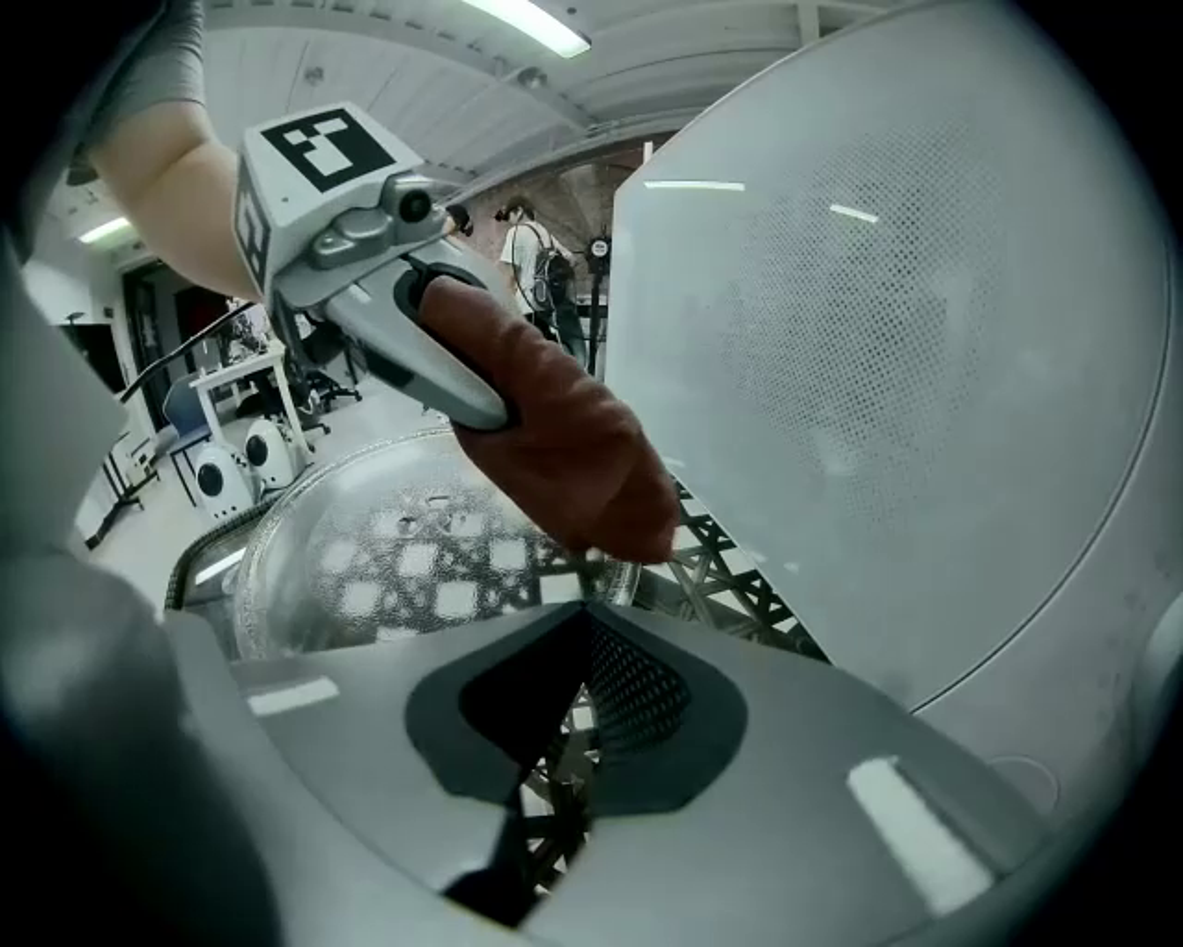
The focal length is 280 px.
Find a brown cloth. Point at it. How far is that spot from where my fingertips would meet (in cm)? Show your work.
Where the fingertips would meet: pixel (574, 597), depth ~ 10.7 cm
Brown cloth: pixel (573, 459), depth ~ 13.2 cm
Forward = object depth - fingertip depth = 13.2 - 10.7 = 2.5 cm
Right of the fingertips ~ -0.1 cm
Down from the fingertips ~ -5.7 cm
Total distance = sqrt(forward**2 + right**2 + down**2) = sqrt(2.5**2 + (-0.1)**2 + (-5.7)**2) = 6.2 cm
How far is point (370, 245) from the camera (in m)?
0.088
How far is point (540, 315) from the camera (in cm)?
178.3
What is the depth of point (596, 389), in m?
0.130
